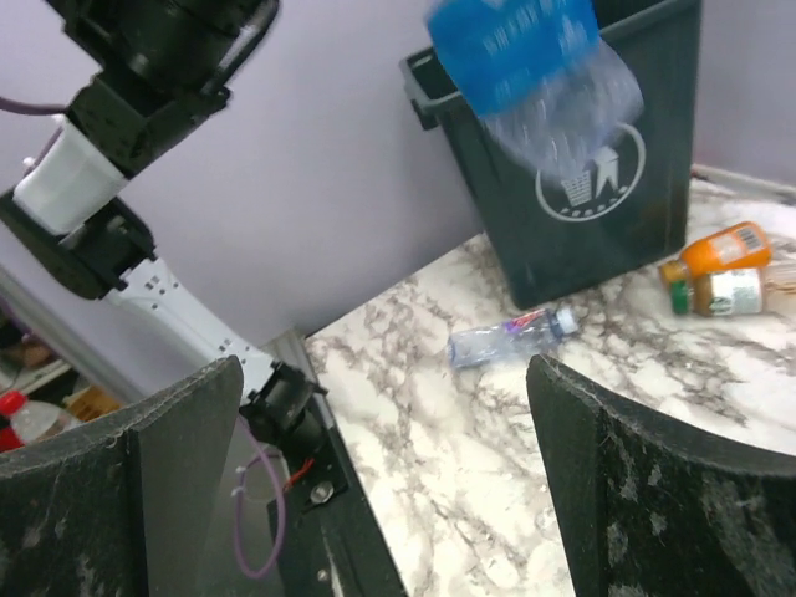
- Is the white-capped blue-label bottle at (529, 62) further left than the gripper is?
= no
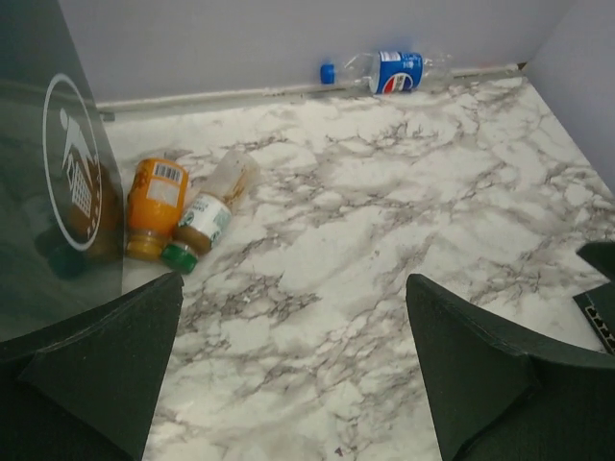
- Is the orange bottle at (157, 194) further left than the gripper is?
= yes
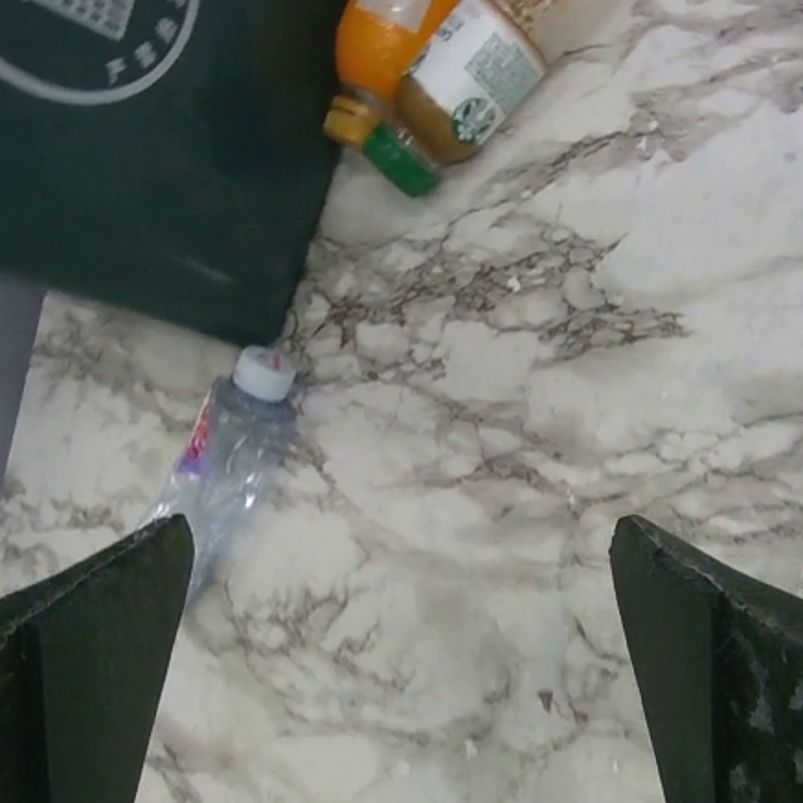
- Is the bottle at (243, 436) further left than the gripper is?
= yes
